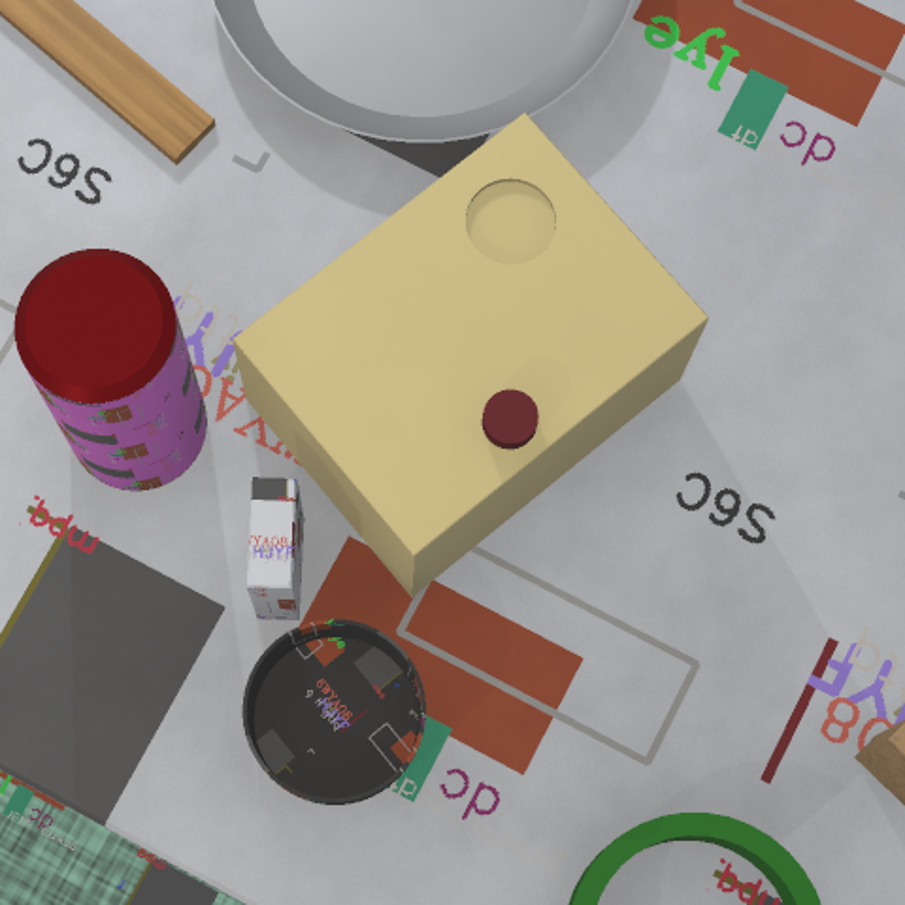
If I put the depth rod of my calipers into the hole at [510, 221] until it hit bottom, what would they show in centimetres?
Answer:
about 0.3 centimetres
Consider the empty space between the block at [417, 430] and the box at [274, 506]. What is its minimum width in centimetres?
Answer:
about 1.2 centimetres
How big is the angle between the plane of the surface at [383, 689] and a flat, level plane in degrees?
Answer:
about 0°
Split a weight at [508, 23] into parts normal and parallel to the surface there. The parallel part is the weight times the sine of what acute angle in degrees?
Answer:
about 0°
